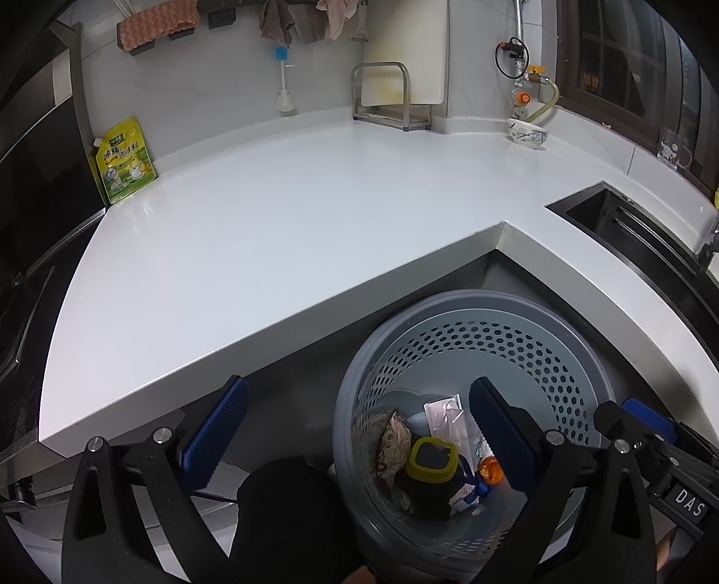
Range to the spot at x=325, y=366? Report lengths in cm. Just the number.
24.2
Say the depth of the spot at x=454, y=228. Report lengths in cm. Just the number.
23.0
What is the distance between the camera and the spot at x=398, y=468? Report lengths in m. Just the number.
0.305
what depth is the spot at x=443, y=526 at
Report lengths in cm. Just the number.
27.6
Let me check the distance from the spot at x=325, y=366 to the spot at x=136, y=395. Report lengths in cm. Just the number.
16.2
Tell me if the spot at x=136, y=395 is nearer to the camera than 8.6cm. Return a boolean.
false
